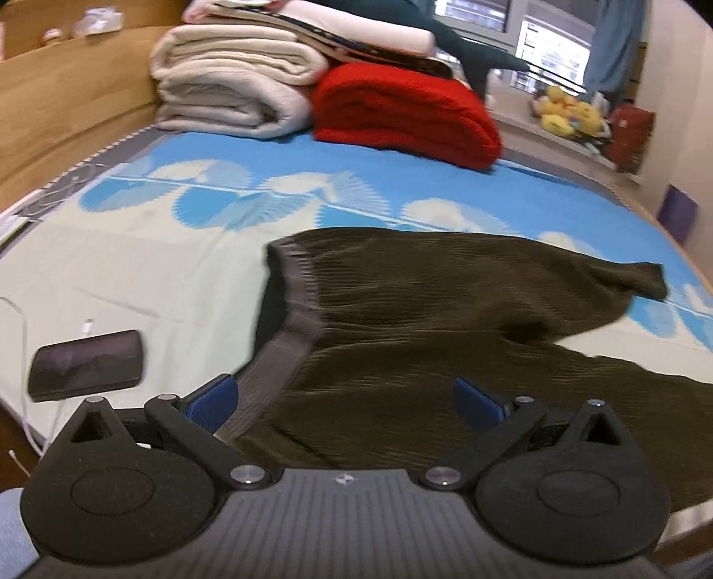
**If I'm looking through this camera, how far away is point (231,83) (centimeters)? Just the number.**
85.0

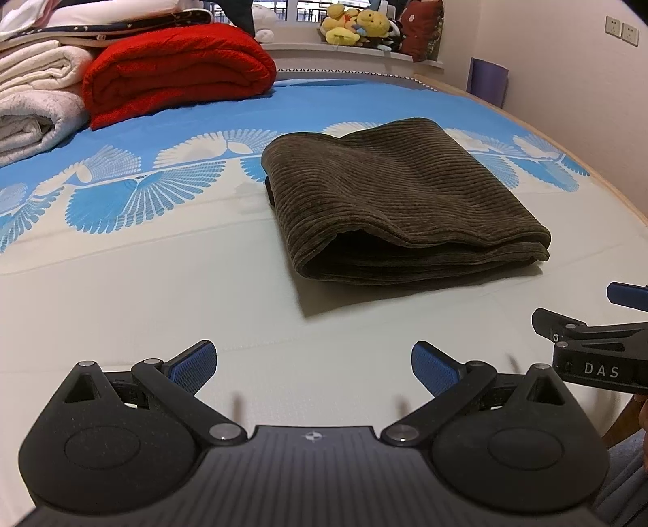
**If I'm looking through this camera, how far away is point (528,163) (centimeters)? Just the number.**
59.7

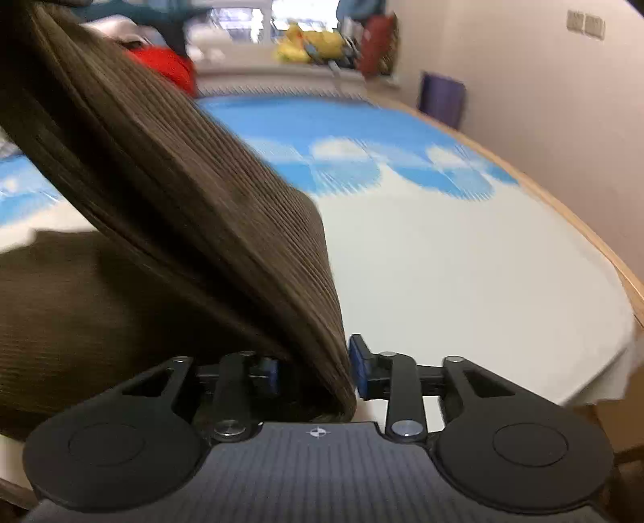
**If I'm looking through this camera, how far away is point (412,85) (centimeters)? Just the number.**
134.8

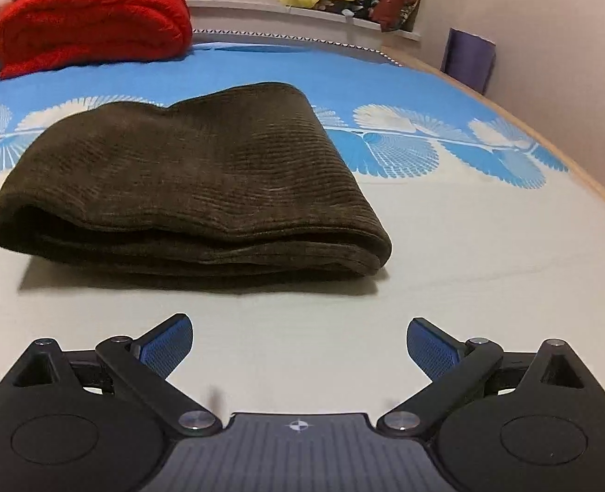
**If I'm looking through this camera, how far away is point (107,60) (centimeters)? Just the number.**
76.4

